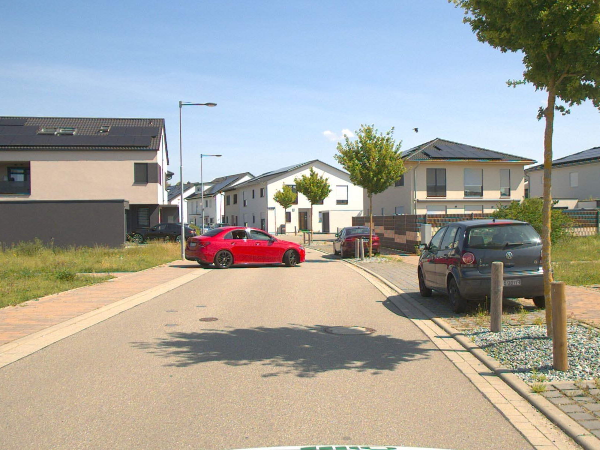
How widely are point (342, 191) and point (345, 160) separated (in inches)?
1947

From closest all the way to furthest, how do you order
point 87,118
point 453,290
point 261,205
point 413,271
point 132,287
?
point 453,290, point 132,287, point 413,271, point 87,118, point 261,205

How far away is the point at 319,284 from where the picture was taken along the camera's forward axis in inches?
609

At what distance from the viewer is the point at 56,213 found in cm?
3992

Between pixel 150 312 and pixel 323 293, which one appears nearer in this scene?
pixel 150 312

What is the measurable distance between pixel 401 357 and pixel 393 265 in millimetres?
15184

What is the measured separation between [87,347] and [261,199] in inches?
2612

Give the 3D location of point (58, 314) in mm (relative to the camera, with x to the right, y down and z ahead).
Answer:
(-3925, 1388, 9963)

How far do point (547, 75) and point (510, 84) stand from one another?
94 centimetres

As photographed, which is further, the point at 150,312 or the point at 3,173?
the point at 3,173

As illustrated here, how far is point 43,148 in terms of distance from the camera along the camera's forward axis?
1661 inches

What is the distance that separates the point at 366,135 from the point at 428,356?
19693 millimetres

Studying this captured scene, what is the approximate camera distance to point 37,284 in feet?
44.5

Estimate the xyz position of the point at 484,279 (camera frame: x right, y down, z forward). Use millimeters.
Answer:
(2906, 824, 9453)

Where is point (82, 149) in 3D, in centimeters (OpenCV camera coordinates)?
(-1516, -505, 4257)

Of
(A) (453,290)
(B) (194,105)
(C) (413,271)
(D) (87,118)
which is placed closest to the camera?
(A) (453,290)

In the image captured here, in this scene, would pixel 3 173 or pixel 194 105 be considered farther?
pixel 3 173

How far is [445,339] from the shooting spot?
7.83 meters

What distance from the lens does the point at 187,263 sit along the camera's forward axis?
23338mm

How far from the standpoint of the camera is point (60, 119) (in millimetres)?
46926

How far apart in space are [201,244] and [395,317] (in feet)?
38.3

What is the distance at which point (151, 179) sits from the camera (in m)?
43.2

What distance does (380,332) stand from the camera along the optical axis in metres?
8.44
